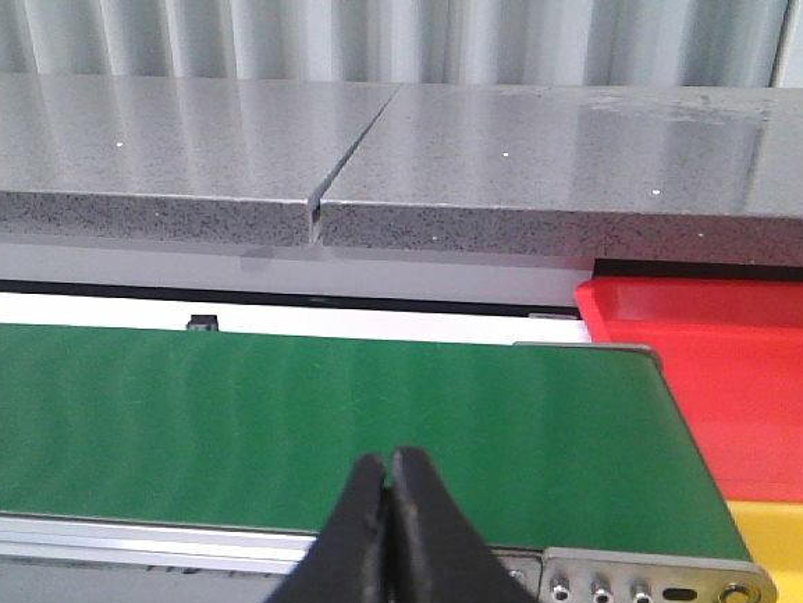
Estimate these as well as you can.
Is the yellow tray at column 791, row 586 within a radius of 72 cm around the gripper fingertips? yes
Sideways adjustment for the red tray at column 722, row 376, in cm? right by 23.2 cm
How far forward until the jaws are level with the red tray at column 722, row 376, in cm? 34.3 cm
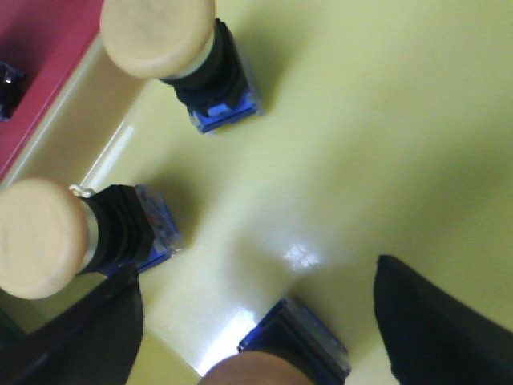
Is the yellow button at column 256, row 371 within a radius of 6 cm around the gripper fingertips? yes
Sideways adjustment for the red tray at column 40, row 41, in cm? left by 12.6 cm
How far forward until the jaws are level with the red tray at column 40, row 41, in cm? 14.3 cm
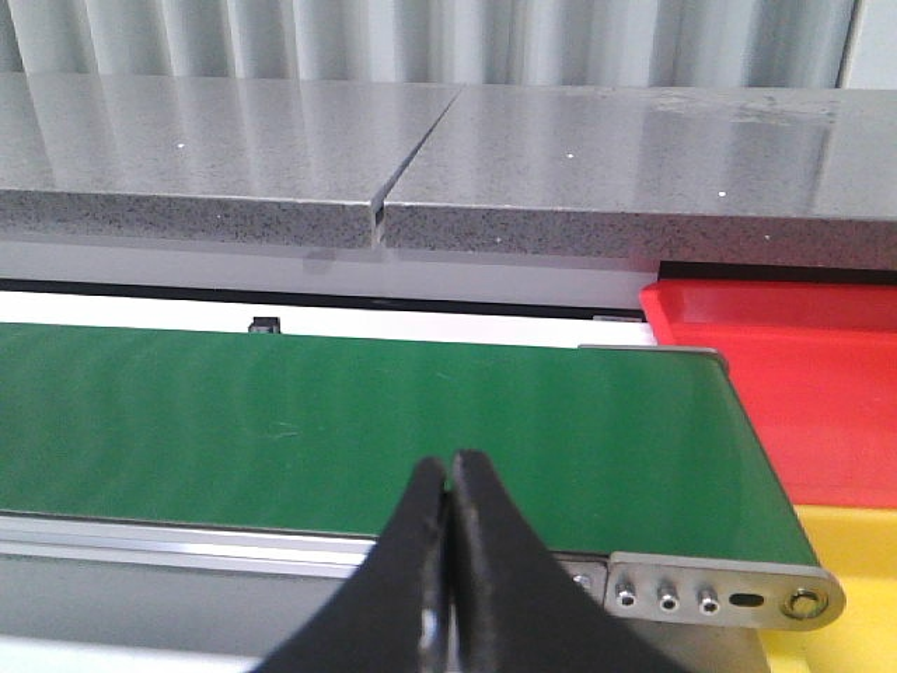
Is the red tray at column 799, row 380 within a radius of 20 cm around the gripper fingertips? no
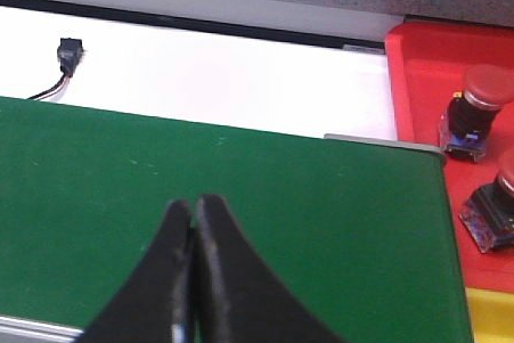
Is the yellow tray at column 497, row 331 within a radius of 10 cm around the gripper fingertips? no
